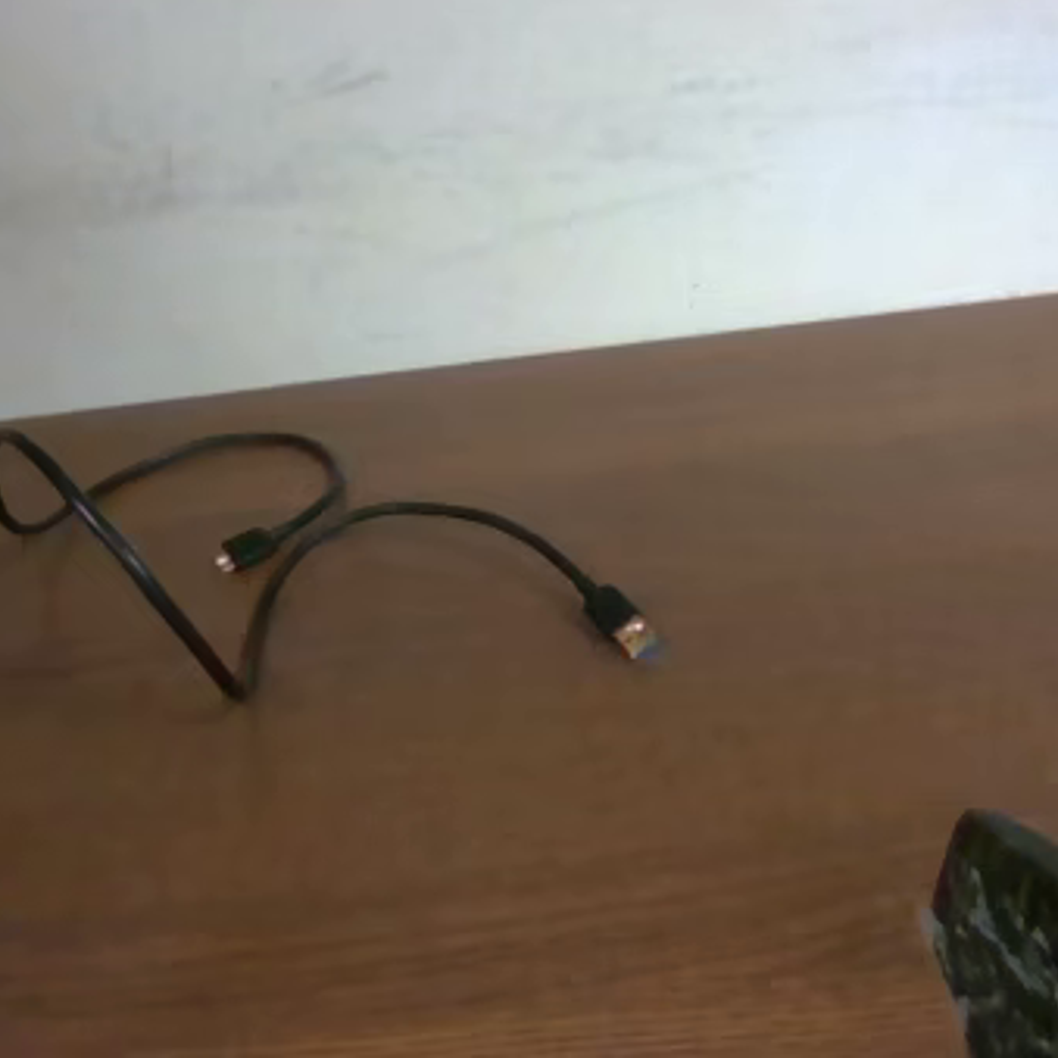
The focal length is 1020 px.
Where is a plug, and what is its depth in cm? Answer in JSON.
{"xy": [619, 622], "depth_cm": 38.0}
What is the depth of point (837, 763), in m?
0.32
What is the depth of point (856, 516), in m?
0.44
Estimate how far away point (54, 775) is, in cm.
35.7
